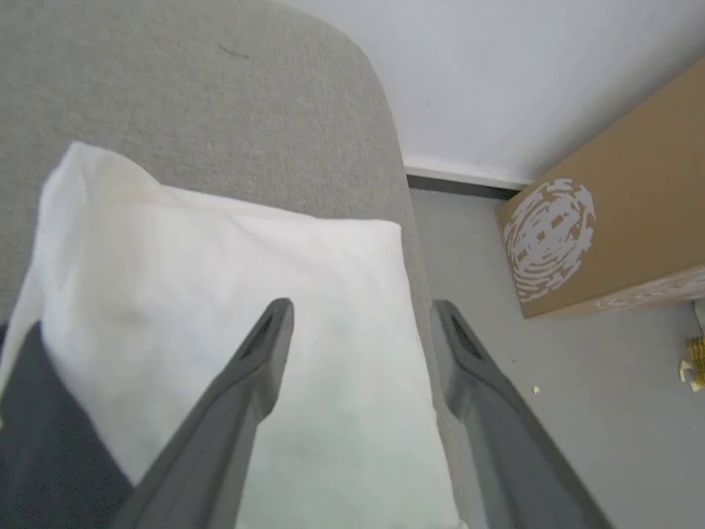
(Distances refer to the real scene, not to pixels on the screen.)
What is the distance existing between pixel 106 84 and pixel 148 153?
0.050 metres

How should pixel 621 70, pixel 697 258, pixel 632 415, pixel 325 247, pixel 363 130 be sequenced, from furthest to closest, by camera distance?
pixel 632 415, pixel 621 70, pixel 697 258, pixel 363 130, pixel 325 247

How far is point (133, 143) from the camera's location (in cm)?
18.4

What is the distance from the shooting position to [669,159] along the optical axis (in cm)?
46.1

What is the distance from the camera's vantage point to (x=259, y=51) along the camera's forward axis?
0.254m

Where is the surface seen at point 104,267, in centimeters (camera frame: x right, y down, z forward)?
(-8.4, 0.1, 12.2)

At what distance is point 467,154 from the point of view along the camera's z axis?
2.181ft

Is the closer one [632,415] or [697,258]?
[697,258]

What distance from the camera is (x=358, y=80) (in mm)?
297

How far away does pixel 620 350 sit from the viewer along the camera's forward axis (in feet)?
2.438

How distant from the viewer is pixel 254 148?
21.3cm

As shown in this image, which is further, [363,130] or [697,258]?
[697,258]

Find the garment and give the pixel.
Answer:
(188, 294)

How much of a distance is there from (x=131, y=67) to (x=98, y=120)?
0.046 m

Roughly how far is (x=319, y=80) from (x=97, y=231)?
203 mm

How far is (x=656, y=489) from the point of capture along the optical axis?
0.649 metres

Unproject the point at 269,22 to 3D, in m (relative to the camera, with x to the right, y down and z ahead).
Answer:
(-0.064, -0.189, 0.277)

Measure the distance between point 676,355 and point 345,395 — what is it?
100.3 centimetres

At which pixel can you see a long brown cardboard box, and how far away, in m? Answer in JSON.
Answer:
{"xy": [673, 184], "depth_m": 0.458}
